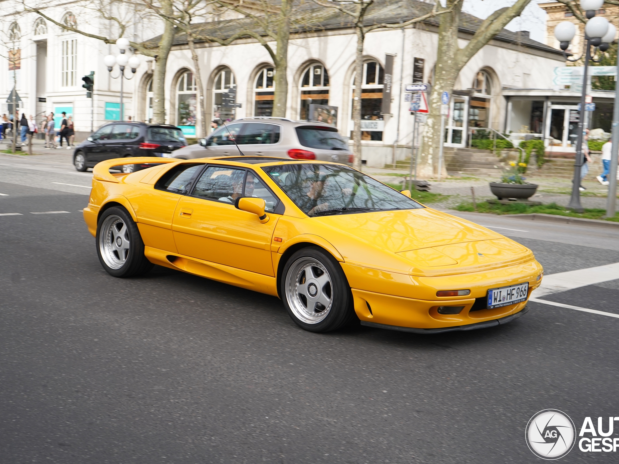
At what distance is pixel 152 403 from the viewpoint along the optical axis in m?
3.68

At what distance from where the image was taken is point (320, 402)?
12.4ft

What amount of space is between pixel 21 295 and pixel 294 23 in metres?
25.4

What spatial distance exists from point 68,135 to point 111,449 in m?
37.1

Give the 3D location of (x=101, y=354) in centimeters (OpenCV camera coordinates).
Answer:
(-136, 80, 446)

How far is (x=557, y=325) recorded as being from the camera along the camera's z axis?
5.49 meters

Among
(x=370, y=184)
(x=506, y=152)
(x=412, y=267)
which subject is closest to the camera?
(x=412, y=267)

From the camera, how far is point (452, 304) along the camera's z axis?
459 centimetres

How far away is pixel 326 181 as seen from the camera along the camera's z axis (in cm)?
590

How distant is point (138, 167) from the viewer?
8.05 metres

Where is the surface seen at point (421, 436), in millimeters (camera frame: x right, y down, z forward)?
(550, 1007, 3376)

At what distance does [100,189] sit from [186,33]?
24.4 m

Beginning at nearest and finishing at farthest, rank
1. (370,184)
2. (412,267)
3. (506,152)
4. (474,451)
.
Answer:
1. (474,451)
2. (412,267)
3. (370,184)
4. (506,152)

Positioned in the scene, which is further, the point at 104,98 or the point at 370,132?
the point at 104,98

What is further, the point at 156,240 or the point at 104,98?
the point at 104,98

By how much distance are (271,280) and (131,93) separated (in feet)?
142

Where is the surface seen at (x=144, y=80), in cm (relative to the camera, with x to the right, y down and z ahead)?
(-1079, -993, 4485)

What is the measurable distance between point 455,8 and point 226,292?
1831cm

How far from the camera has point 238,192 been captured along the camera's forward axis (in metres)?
5.84

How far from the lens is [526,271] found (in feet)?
16.7

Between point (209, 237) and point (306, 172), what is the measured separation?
3.31 ft

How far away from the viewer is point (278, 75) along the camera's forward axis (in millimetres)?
28022

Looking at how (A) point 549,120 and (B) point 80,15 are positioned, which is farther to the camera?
(B) point 80,15
